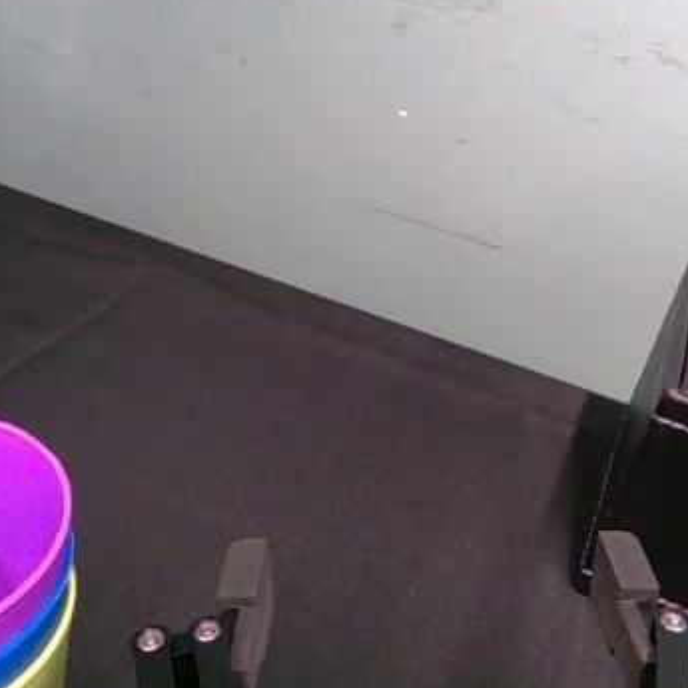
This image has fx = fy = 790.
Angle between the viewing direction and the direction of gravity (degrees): 58
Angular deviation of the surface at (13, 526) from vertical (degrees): 5
